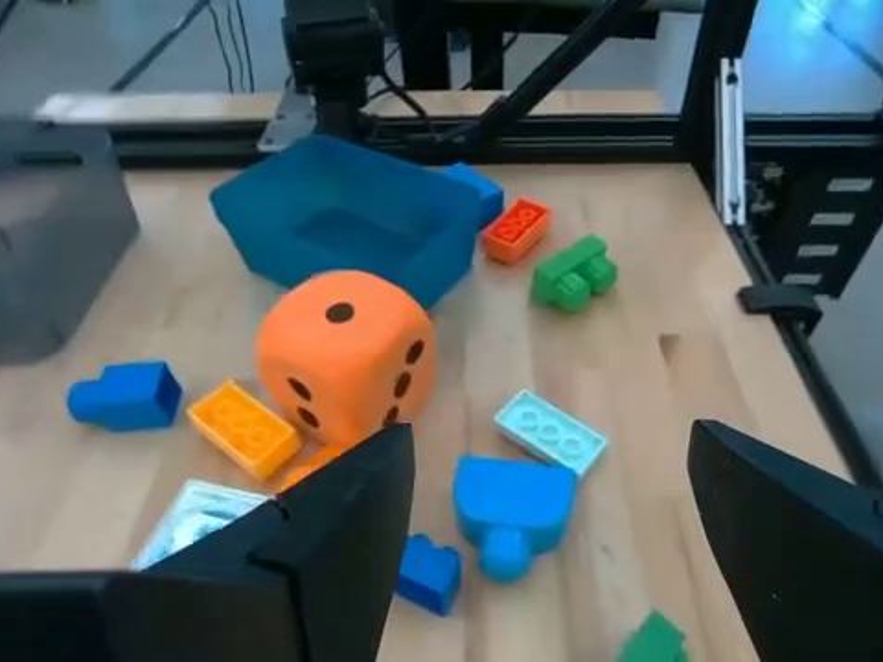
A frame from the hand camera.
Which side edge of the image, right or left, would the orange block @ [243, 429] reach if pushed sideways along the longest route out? Right.
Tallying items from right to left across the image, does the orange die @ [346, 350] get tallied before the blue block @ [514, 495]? No.
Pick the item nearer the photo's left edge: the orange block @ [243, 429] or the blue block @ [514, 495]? The orange block.
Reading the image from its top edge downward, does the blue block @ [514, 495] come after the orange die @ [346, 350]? Yes.
